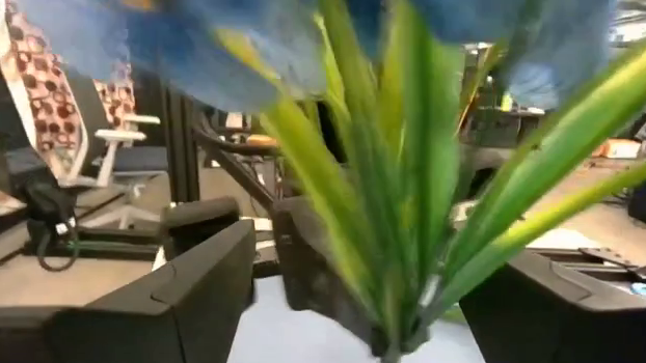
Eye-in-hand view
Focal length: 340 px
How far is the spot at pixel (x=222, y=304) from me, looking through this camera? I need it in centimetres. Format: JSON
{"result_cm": 8.0}

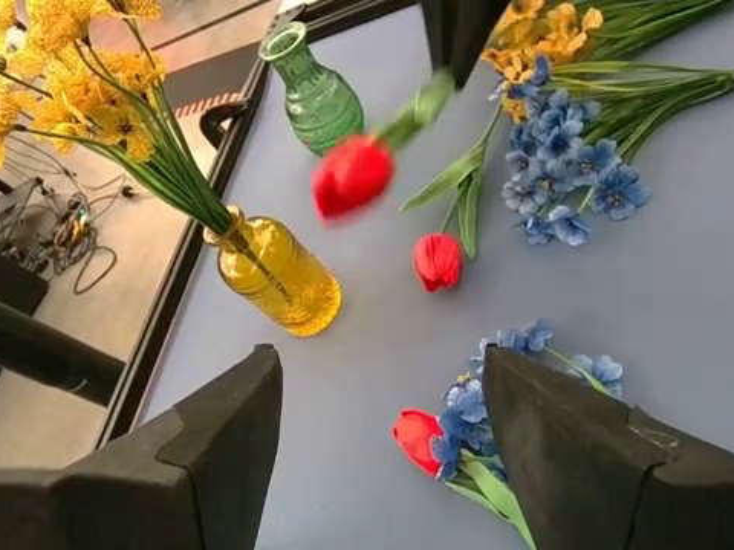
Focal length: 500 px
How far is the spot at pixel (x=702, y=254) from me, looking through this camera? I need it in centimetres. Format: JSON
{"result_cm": 31.7}

